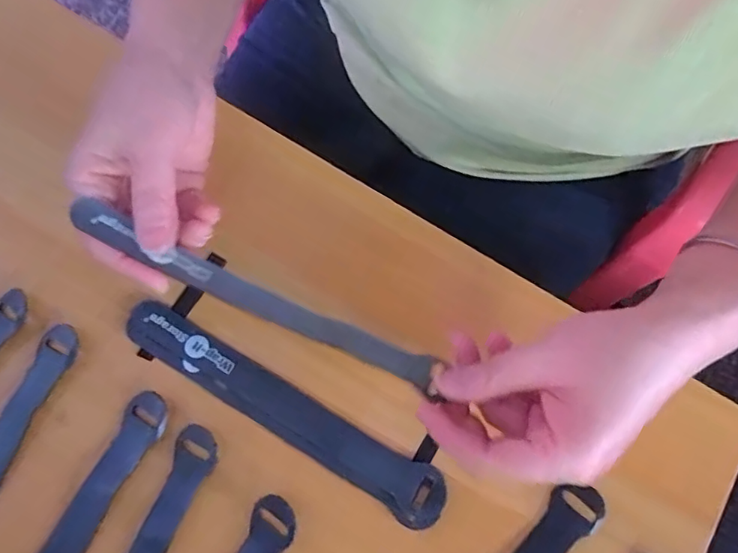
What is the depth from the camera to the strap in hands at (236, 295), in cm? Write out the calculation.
Edges: (70, 209), (431, 377)
Physical size across the line of sight ≈ 19.2 cm
Apparent size = sqrt((431 - 70)^2 + (377 - 209)^2) = 398 px
Focal length ≈ 530 px
Distance = focal length * physical size / apparent size = 530 * 19.2 / 398 = 25.6 cm
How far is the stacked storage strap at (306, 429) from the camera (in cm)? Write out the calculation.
Edges: (133, 306), (440, 510)
Physical size across the line of sight ≈ 20.4 cm
Apparent size = sqrt((440 - 133)^2 + (510 - 306)^2) = 369 px
Distance = focal length * physical size / apparent size = 530 * 20.4 / 369 = 29.3 cm
